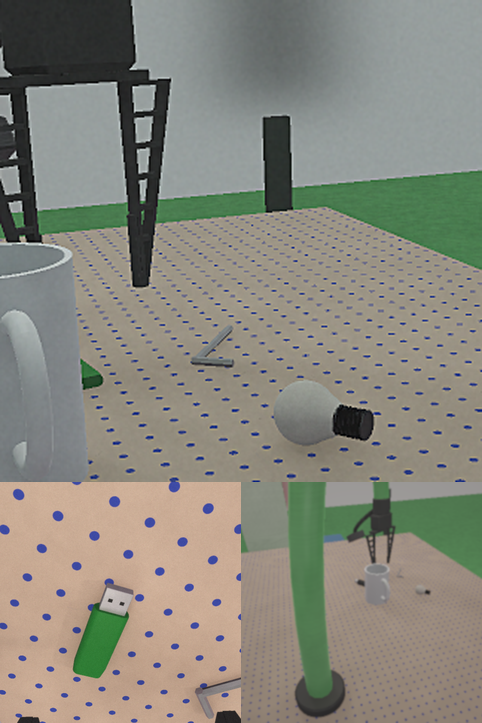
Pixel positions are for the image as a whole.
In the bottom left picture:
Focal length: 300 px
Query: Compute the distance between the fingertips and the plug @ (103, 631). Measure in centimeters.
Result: 3.9 cm
